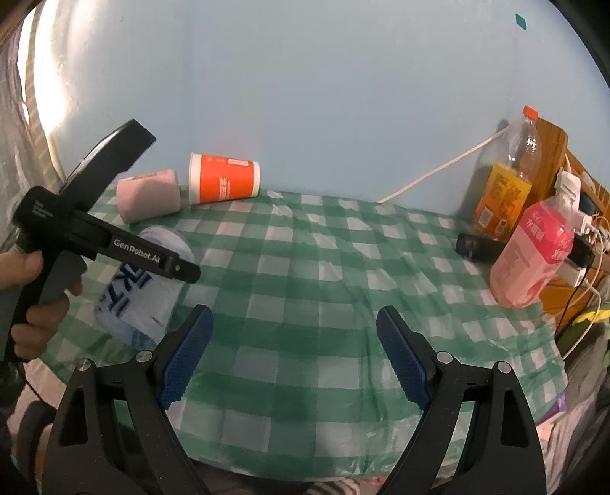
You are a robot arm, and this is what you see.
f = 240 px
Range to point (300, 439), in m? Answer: approx. 0.133 m
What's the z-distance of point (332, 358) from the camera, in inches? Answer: approx. 7.5 in
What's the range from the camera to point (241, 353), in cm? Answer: approx. 18.9 cm
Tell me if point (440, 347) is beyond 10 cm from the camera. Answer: yep
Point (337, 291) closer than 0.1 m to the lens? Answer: nope
